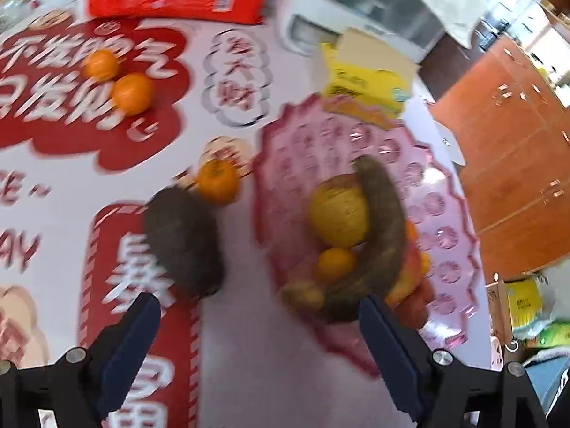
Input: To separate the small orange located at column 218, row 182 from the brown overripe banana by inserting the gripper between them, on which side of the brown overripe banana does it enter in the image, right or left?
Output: Left
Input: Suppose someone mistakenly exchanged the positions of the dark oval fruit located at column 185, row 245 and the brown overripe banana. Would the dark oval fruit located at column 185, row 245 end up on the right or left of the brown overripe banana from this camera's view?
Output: Right
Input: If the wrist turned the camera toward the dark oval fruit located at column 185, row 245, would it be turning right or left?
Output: Left
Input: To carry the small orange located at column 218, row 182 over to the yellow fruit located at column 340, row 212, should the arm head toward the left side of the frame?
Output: No
